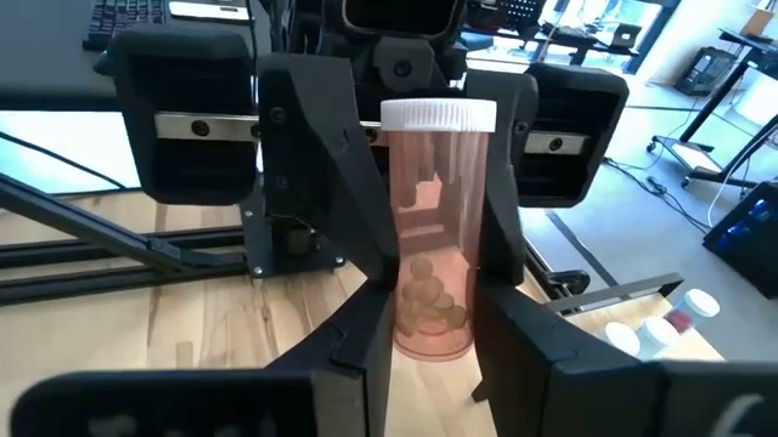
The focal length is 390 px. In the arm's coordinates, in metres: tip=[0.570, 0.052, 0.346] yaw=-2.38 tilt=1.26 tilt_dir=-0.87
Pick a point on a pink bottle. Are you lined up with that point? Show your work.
Pink bottle: pixel (432, 231)
Where the gripper would land if lowered vertically: (434, 286)
Gap right in the picture ≈ -0.006 m
Gap up in the picture ≈ -0.002 m
Picture right, in the arm's axes = (cos(yaw), sin(yaw)) = (cos(-2.38), sin(-2.38)) = (-0.724, -0.690)
Picture up, in the arm's axes = (-sin(yaw), cos(yaw)) = (0.690, -0.724)
Move = gap right × picture right + gap up × picture up = -0.006 × (-0.724, -0.690) + (-0.002) × (0.690, -0.724) = (0.003, 0.006) m
New position = tip + move = (0.570, 0.052) + (0.003, 0.006) = (0.573, 0.058) m
Distance to move = √(0.003² + 0.006²) = 0.007 m
Lined up (within 0.02 m)? 0.007 < 0.02, so yes
